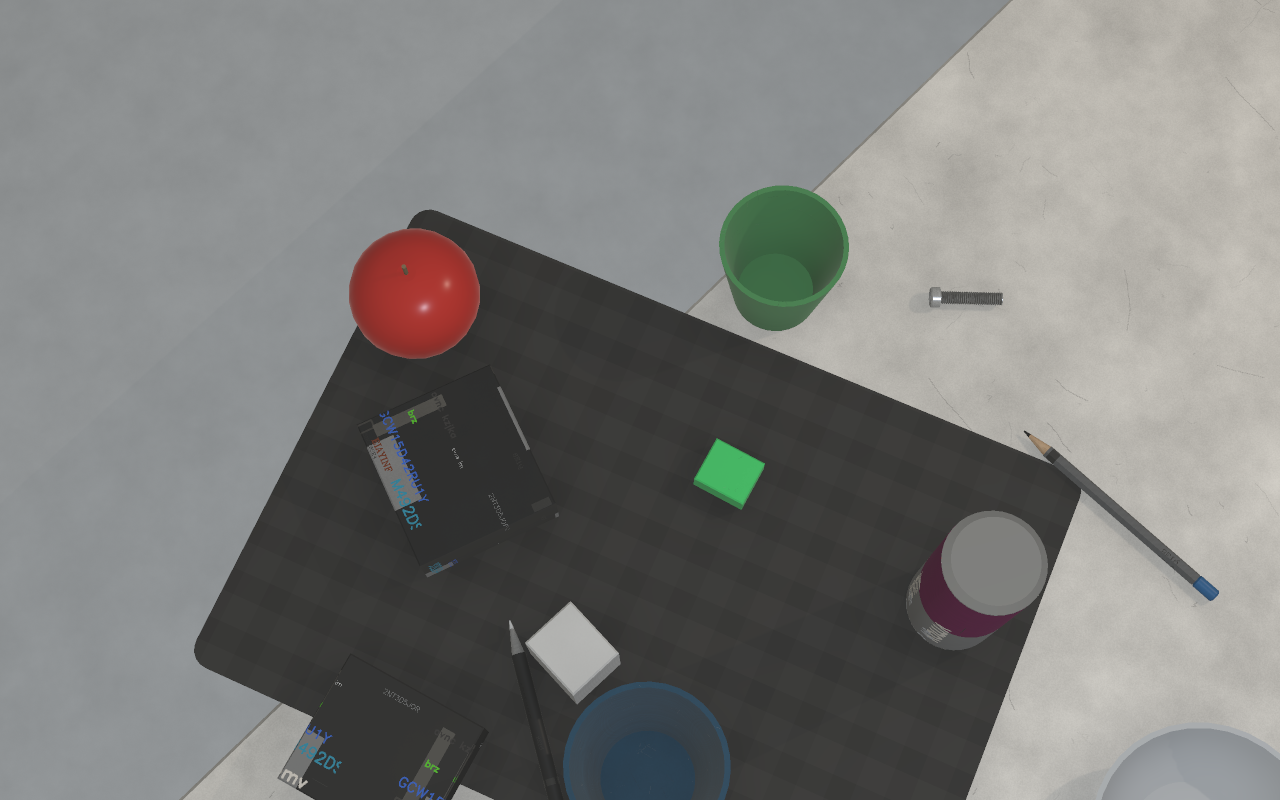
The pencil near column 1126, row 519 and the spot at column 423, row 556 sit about 40.3 cm from each other.
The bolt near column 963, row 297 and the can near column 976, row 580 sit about 23.3 cm from each other.
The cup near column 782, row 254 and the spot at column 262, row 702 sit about 94.5 cm from each other.
